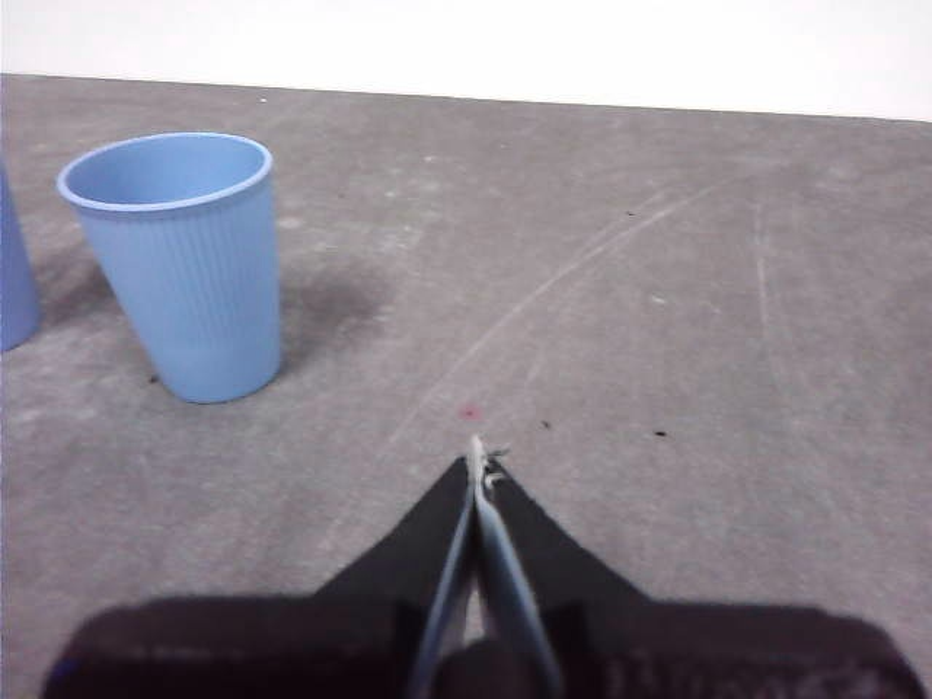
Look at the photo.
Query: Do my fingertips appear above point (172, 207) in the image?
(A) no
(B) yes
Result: (A)
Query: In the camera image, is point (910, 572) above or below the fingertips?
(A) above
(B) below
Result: (B)
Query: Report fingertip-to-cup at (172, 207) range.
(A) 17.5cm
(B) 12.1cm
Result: (A)
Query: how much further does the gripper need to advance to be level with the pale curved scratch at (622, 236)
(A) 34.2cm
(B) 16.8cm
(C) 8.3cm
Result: (A)
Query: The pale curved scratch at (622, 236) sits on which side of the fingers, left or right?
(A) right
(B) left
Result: (A)
